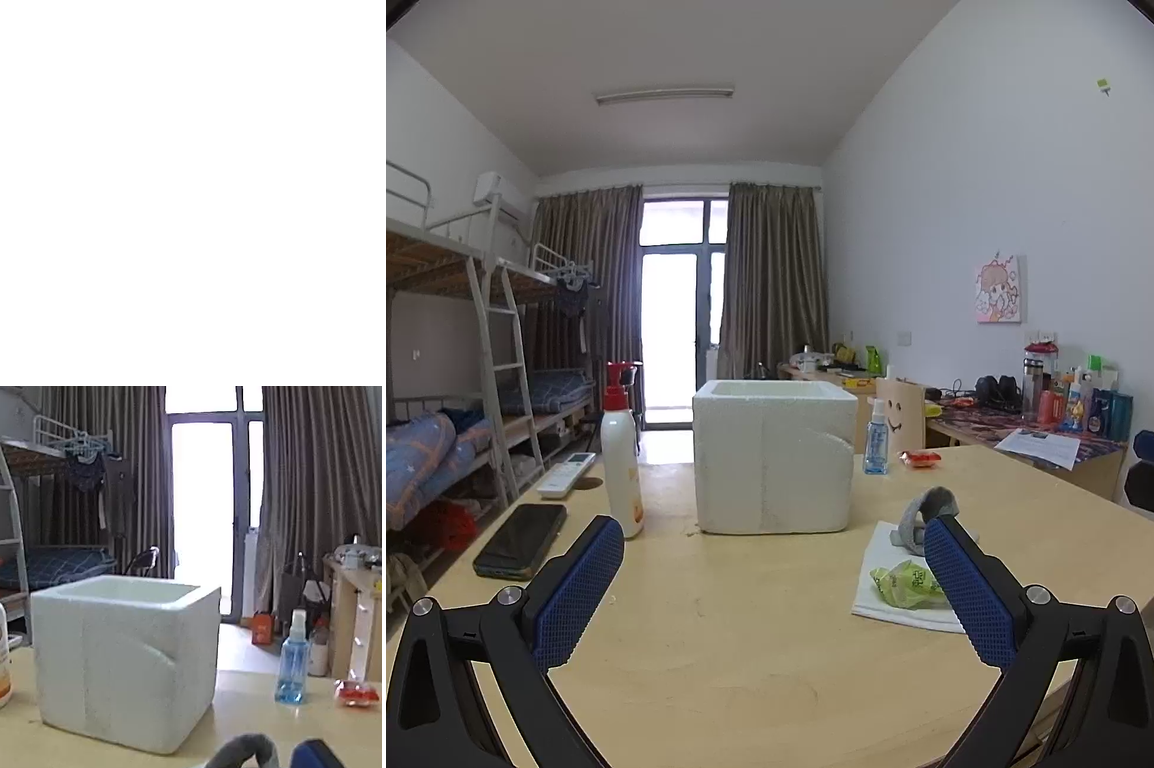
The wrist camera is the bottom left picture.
- How far into the scene is the white foam box seen at (123, 657), counting from the camera? Use meters.
- 0.41 m
- Which is farther away in this picture, the surface at (51, 515) or the blue spray bottle seen at (291, 661)?
- the surface at (51, 515)
- How far off is the surface at (128, 531) from the white foam box seen at (123, 657)? Use meters.
- 3.65 m
- Checking: how far is the surface at (72, 612) from the blue spray bottle seen at (291, 661)? Use meters.
- 0.31 m
- Let me know the depth of the surface at (318, 417). Use meters.
- 3.53 m
- Distance of the surface at (380, 521) from the lens? Use meters.
- 3.48 m
- Say how much deeper the surface at (128, 531) sits than the surface at (72, 612). Use meters.
- 3.56 m
- Report the depth value at the surface at (86, 457). Use meters.
- 3.06 m
